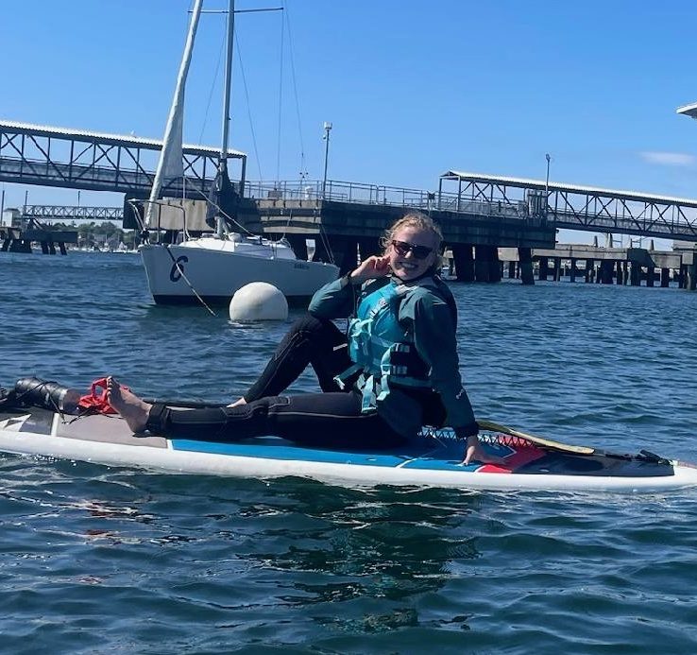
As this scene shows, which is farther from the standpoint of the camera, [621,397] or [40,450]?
[621,397]

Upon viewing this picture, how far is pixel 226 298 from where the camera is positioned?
1008 inches

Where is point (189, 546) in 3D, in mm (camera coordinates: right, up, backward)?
(-847, -1166, -5566)

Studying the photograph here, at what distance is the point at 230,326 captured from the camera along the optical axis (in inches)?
817

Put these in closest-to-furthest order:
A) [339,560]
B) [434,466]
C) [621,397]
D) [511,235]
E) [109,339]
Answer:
1. [339,560]
2. [434,466]
3. [621,397]
4. [109,339]
5. [511,235]

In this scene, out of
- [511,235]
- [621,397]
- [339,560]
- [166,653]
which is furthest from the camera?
[511,235]

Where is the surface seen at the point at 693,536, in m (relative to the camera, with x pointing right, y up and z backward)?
(2.02, -1.22, -6.12)

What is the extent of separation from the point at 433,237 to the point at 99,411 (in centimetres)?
287

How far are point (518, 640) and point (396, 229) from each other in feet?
9.18

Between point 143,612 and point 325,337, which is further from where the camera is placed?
point 325,337

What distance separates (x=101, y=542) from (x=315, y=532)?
118 centimetres

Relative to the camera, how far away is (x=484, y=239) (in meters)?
53.8

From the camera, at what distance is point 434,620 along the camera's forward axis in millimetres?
4711

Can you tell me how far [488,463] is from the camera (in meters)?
6.80

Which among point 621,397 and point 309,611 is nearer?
point 309,611

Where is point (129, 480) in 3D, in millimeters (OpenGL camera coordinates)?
(-1422, -995, -6801)

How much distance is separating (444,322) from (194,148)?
240ft

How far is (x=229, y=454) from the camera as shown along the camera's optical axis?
22.5 ft

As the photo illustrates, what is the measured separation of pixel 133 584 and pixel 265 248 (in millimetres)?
22022

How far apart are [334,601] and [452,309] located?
2.13 metres

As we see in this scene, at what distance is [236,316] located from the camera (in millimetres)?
22078

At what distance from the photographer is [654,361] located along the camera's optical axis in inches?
669

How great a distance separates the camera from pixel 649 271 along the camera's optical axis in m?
71.1
